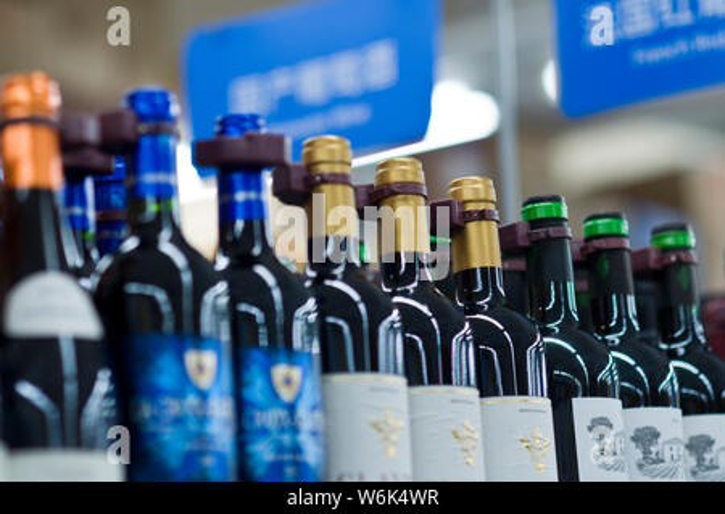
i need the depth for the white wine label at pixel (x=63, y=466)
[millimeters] Approximately 1031 mm.
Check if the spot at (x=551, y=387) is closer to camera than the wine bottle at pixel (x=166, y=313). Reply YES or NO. NO.
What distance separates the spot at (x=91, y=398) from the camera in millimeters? Approximately 1068 mm.
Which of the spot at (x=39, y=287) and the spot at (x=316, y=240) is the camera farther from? The spot at (x=316, y=240).
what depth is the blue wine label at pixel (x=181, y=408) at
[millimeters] Approximately 1088 mm.
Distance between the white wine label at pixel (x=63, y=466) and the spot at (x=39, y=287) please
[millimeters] Approximately 106 mm.
